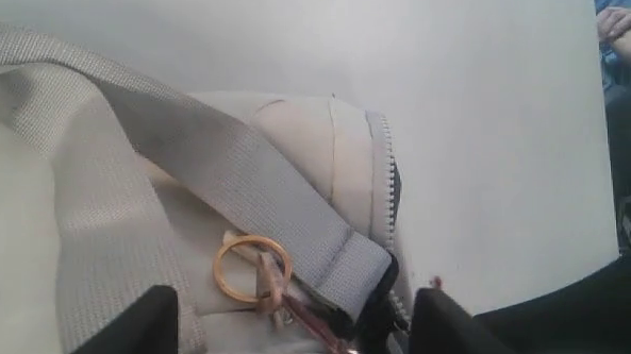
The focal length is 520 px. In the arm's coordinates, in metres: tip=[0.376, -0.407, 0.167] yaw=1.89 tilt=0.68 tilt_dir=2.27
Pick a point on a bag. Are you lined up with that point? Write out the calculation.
Bag: at (103, 182)
Going straight down, the gripper lands at: (99, 217)
Error right in the picture ≈ -0.010 m
Error up in the picture ≈ 0.021 m
Picture right, in the arm's axes = (cos(yaw), sin(yaw)) = (cos(1.89), sin(1.89)) = (-0.314, 0.949)
Picture up, in the arm's axes = (-sin(yaw), cos(yaw)) = (-0.949, -0.314)
Move = error right × picture right + error up × picture up = -0.010 × (-0.314, 0.949) + 0.021 × (-0.949, -0.314) = (-0.017, -0.016) m
Goal = tip + move = (0.376, -0.407) + (-0.017, -0.016) = (0.359, -0.423) m
Length of the move = √((-0.017)² + (-0.016)²) = 0.023 m
Lined up (within 0.02 m)? 0.023 ≥ 0.02, so no
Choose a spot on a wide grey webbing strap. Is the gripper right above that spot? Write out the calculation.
Wide grey webbing strap: at (219, 157)
Going straight down, the gripper lands at: (99, 217)
Error right in the picture ≈ 0.036 m
Error up in the picture ≈ 0.029 m
Picture right, in the arm's axes = (cos(yaw), sin(yaw)) = (cos(1.89), sin(1.89)) = (-0.314, 0.949)
Picture up, in the arm's axes = (-sin(yaw), cos(yaw)) = (-0.949, -0.314)
Move = error right × picture right + error up × picture up = 0.036 × (-0.314, 0.949) + 0.029 × (-0.949, -0.314) = (-0.039, 0.025) m
Goal = tip + move = (0.376, -0.407) + (-0.039, 0.025) = (0.337, -0.382) m
Length of the move = √((-0.039)² + 0.025²) = 0.046 m
Lined up (within 0.02 m)? 0.046 ≥ 0.02, so no
